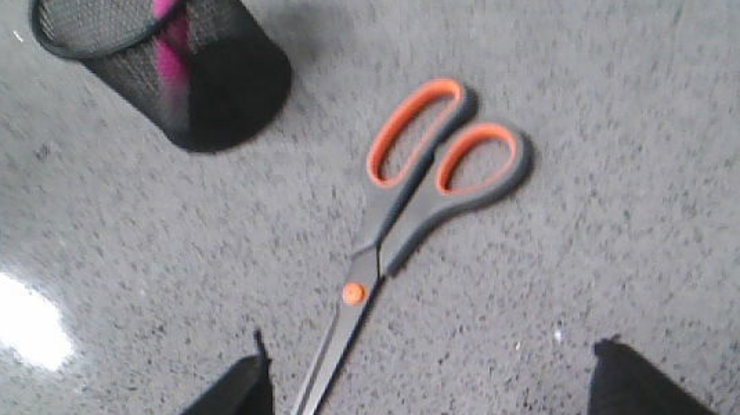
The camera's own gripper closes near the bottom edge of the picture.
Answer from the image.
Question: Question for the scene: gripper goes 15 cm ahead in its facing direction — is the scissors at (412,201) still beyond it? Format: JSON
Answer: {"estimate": true}

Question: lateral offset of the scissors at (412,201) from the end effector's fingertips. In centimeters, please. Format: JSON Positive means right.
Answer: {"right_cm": -0.8}

